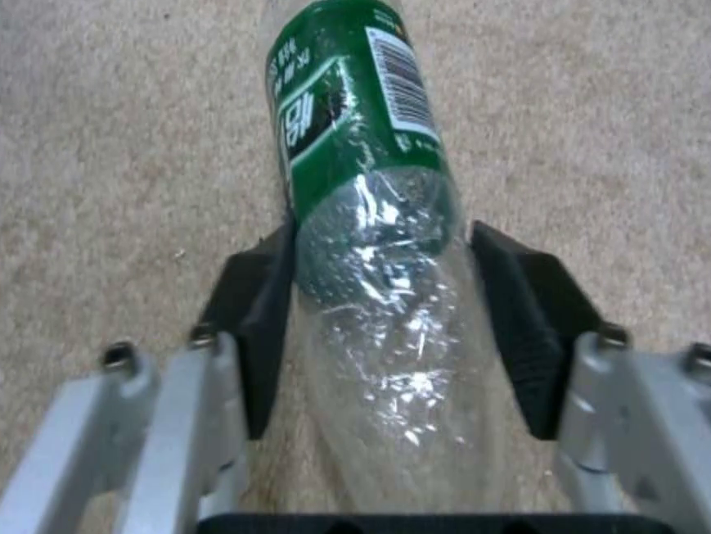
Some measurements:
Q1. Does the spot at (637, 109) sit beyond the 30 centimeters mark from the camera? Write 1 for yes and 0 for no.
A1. 0

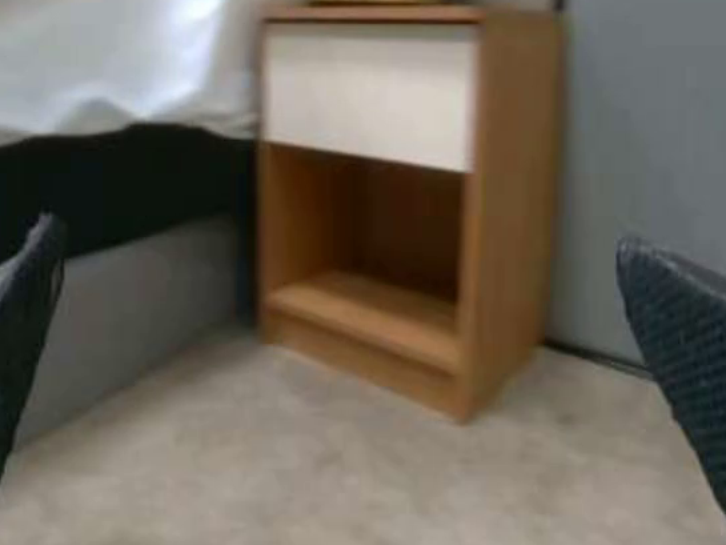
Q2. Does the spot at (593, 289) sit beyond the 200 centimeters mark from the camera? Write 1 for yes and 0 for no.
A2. 0

